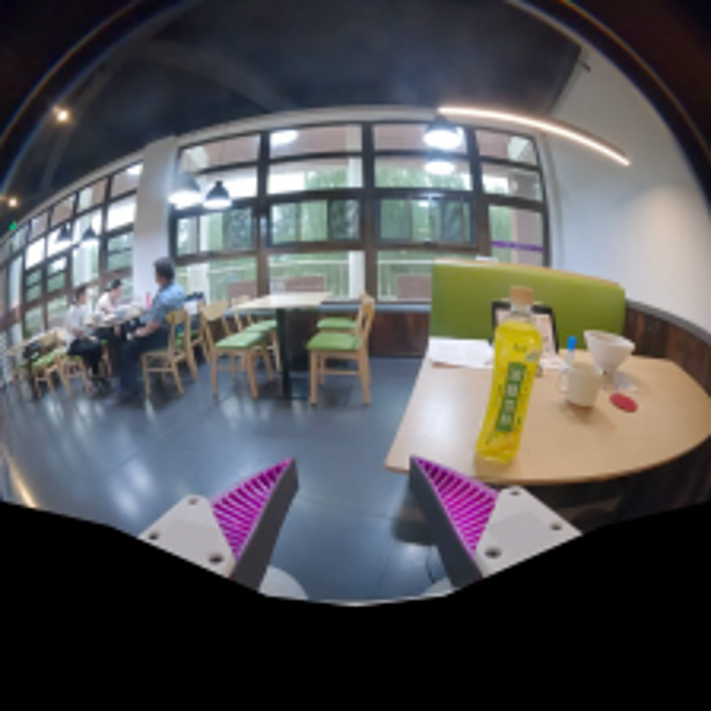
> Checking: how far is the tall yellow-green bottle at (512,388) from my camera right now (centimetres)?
Maybe 29.3cm.
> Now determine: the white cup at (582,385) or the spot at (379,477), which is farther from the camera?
The spot at (379,477) is the more distant one.
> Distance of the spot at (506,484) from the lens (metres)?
About 0.286m from the camera.
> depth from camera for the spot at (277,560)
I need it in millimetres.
About 840mm from the camera.
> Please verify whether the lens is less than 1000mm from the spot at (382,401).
No.
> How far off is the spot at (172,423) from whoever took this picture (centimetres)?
The depth is 171.8cm.
